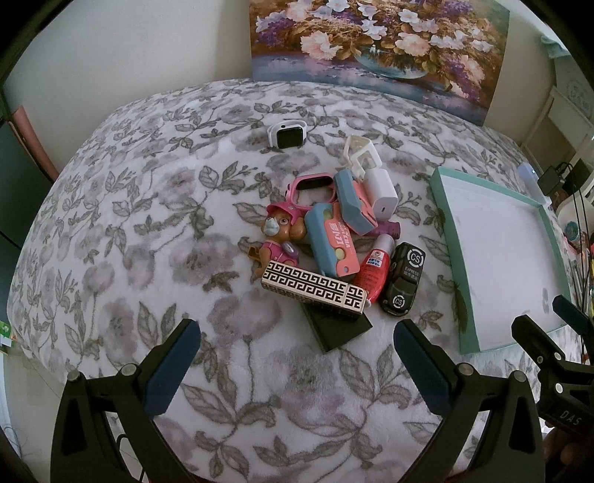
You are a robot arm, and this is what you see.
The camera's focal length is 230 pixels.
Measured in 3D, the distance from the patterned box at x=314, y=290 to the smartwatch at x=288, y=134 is 0.217 m.
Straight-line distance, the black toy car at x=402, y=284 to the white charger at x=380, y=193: 0.089 m.
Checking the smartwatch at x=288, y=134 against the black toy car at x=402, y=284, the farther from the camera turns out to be the smartwatch.
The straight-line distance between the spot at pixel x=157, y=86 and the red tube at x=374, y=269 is 0.739 m.
